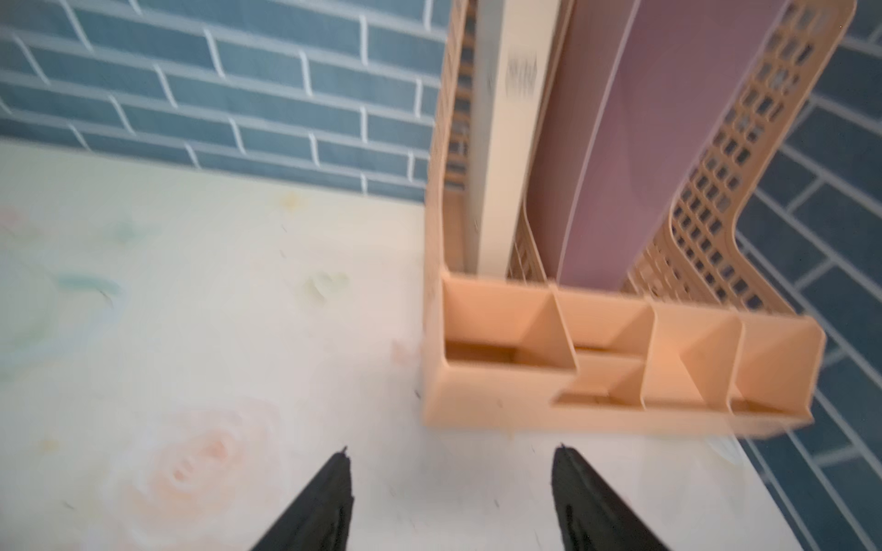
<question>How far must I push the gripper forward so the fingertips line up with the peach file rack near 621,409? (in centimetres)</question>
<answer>approx. 10.2 cm</answer>
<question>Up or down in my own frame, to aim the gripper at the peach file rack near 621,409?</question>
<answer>down</answer>
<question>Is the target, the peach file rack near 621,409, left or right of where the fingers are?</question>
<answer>right</answer>
